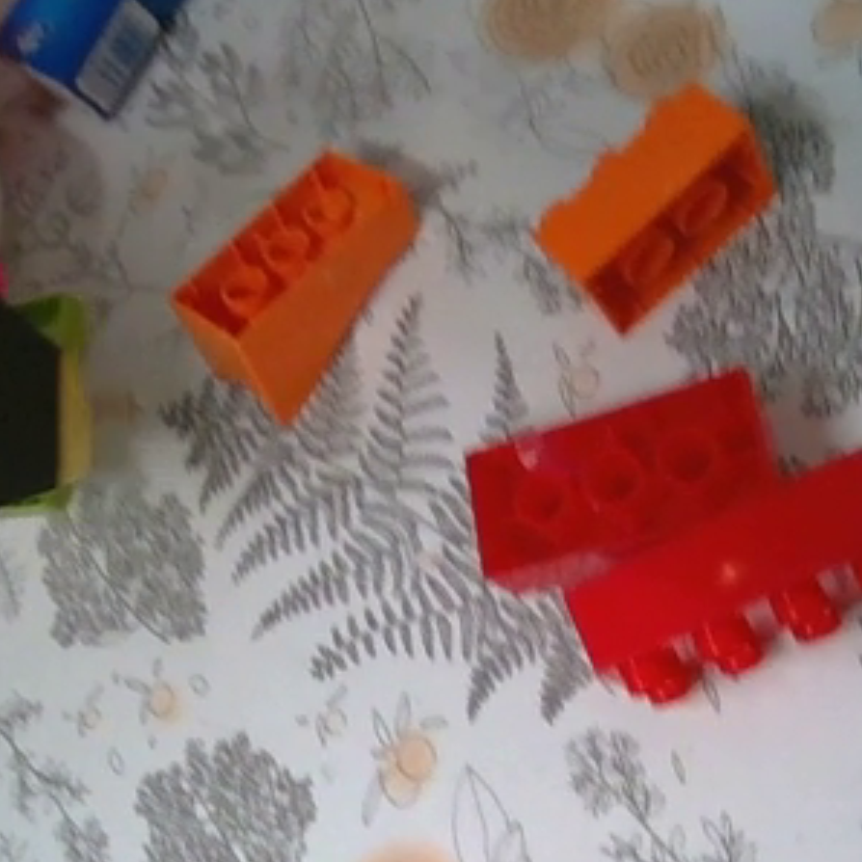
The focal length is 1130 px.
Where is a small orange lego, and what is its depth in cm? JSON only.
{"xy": [663, 201], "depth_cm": 24.1}
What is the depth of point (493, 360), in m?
0.290
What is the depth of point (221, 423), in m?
0.334
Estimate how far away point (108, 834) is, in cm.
31.7
